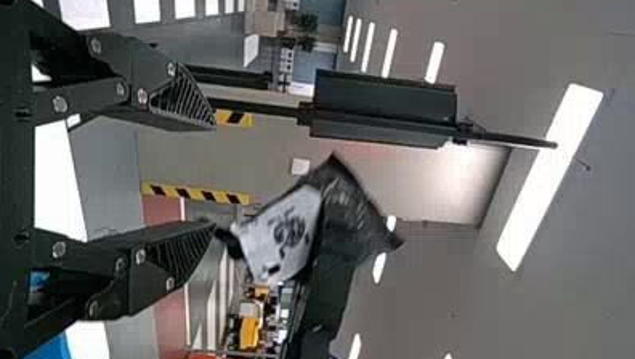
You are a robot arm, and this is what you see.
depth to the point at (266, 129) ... 240 centimeters
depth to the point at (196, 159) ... 249 centimeters
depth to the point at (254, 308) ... 701 centimeters
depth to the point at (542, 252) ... 208 centimeters
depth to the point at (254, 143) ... 244 centimeters
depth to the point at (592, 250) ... 173 centimeters
